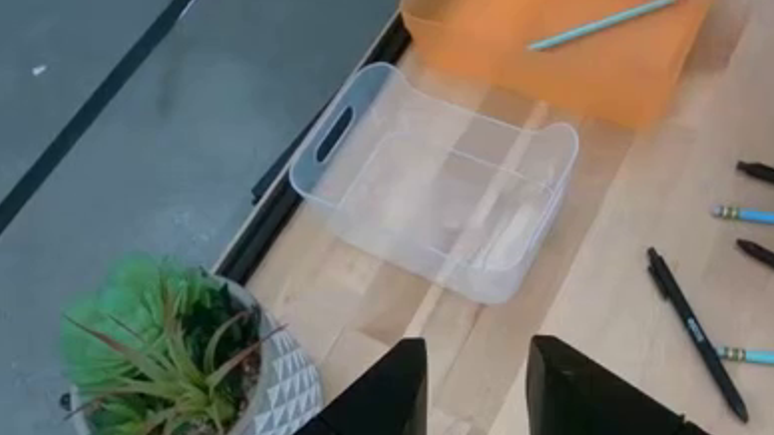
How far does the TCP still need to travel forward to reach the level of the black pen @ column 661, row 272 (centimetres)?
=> The forward offset of the black pen @ column 661, row 272 from the gripper's fingertips along the gripper's axis is 37.2 centimeters.
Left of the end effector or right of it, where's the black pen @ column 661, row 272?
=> Relative to the end effector, the black pen @ column 661, row 272 falls on the right.
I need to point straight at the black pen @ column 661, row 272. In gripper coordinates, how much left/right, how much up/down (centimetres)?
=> The alignment correction needed for the black pen @ column 661, row 272 in the tool frame is 17.9 centimeters to the right and 12.7 centimeters down.
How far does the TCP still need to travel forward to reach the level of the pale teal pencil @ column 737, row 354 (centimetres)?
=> In the gripper's forward direction, the gap from the tips to the pale teal pencil @ column 737, row 354 measures 32.3 centimeters.
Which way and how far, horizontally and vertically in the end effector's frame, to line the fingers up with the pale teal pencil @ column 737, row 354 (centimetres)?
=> To line the gripper up with the pale teal pencil @ column 737, row 354 in its own frame, it should move 22.4 centimeters to the right and 17.2 centimeters down.
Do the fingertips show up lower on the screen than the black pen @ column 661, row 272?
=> Yes.
